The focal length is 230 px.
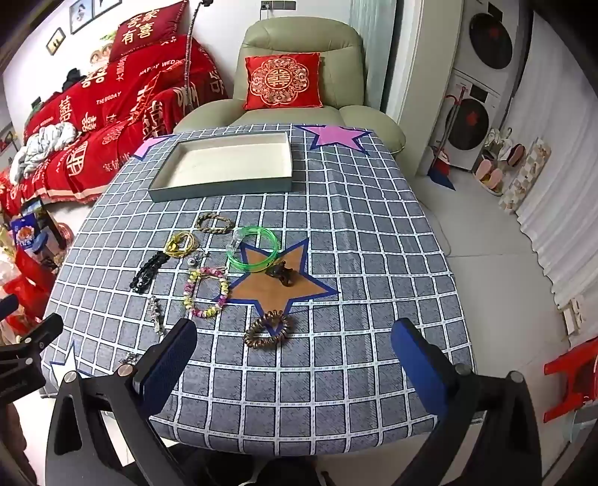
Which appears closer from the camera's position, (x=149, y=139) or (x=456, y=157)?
(x=149, y=139)

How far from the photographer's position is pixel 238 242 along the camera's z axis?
33.7 cm

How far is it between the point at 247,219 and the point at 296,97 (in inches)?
42.10

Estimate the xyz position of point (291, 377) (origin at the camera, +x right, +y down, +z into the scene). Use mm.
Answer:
(-2, 134, 229)

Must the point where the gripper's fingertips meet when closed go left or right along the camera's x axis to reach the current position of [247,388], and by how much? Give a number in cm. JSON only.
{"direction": "left", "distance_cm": 5.1}

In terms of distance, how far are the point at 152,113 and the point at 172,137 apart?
556 mm

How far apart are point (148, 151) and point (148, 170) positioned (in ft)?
0.436

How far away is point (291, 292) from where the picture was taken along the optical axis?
0.292 meters

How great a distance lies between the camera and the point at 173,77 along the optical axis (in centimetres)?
90.6

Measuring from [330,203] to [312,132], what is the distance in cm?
31.6

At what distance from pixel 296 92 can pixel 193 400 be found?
1356mm

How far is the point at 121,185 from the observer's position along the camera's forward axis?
0.441 m

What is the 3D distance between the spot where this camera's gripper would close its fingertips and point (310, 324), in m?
0.147

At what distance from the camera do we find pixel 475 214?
1.314 m

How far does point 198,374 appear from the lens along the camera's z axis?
0.731 ft

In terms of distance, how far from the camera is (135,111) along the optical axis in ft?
3.092

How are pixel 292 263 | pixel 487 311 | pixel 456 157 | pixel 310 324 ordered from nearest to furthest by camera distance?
pixel 310 324 → pixel 292 263 → pixel 487 311 → pixel 456 157

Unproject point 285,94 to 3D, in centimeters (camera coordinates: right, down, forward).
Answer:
(-4.0, -88.4, 103.6)

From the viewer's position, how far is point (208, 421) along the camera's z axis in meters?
0.190

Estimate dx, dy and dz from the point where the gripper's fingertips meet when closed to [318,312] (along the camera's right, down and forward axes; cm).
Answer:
(3.0, 3.3, 14.8)

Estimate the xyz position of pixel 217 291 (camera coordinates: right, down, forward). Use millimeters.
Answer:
(-99, 47, 289)

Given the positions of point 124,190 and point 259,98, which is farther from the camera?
point 259,98

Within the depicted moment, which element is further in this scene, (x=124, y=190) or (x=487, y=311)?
(x=487, y=311)

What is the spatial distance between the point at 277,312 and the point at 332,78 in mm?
1377

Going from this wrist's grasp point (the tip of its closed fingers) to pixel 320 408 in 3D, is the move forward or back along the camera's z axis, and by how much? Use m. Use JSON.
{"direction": "forward", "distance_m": 0.077}

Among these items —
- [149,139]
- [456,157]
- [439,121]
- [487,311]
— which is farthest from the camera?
[456,157]

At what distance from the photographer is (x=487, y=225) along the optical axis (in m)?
1.259
